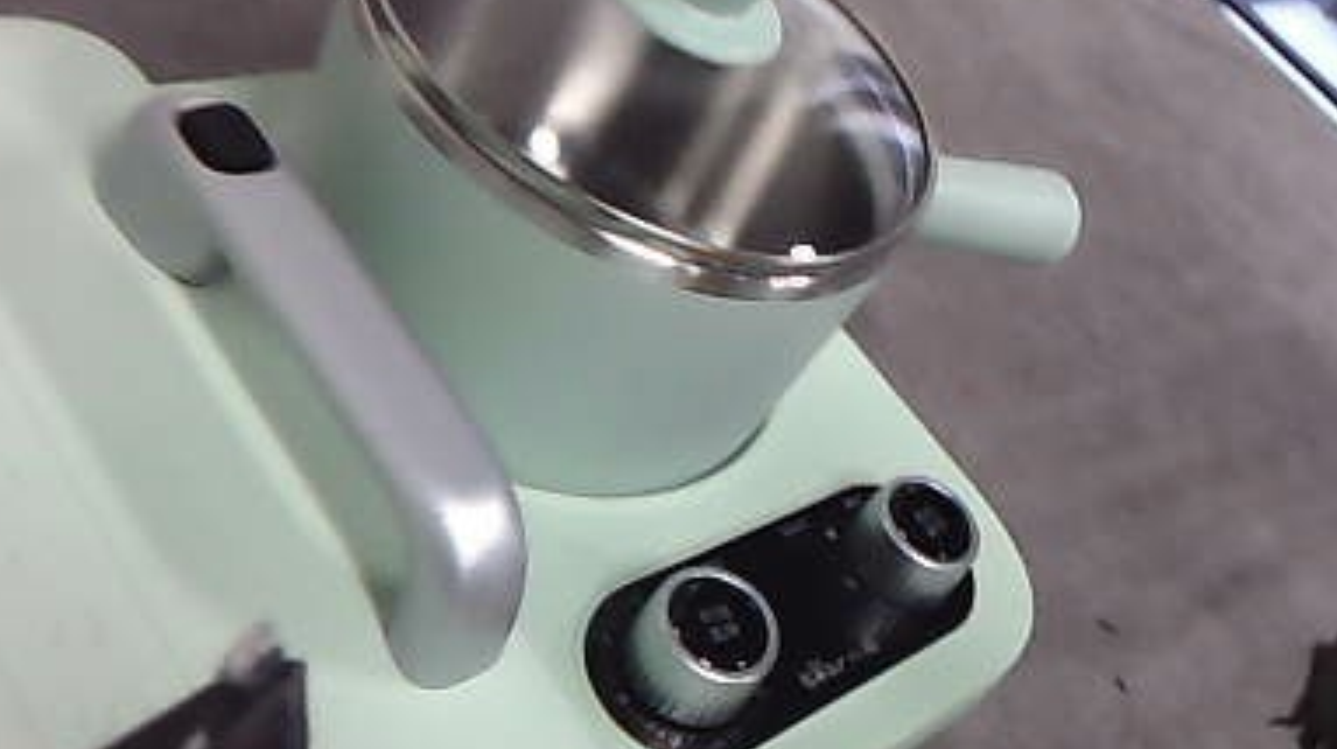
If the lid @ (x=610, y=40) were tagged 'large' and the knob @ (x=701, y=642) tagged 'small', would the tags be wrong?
no
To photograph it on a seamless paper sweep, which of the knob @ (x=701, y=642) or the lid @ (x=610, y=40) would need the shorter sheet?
the knob
